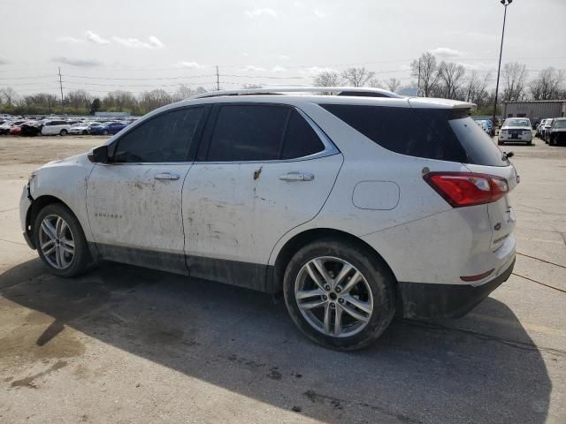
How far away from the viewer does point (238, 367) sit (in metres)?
3.18

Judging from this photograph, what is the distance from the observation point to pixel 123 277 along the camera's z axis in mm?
4898

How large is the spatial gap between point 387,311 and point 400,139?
1.18 metres

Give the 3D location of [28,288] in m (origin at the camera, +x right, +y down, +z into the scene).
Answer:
(-2.51, 0.75, 4.59)

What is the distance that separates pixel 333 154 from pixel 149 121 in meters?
1.93

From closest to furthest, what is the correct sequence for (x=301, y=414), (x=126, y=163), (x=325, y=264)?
(x=301, y=414)
(x=325, y=264)
(x=126, y=163)

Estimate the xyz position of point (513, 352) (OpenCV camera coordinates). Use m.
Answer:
(1.66, 1.01, 3.35)

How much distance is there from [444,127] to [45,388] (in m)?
3.06

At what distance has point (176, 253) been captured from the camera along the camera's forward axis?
13.2 ft

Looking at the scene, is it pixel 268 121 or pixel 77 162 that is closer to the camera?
pixel 268 121

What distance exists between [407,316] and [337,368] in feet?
1.94

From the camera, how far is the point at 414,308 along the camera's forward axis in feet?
10.2

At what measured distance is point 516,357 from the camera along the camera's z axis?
328 centimetres

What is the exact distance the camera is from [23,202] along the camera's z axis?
505 cm

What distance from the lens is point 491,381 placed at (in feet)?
9.82

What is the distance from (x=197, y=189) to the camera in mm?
3760

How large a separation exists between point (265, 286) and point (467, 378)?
5.11 ft

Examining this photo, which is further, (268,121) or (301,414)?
(268,121)

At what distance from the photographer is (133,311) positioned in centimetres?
409

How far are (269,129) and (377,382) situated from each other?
1983 mm

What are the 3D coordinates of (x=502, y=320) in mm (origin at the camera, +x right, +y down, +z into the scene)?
(1827, 901, 3873)

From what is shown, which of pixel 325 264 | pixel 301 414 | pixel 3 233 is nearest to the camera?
pixel 301 414

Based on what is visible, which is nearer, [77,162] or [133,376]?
[133,376]
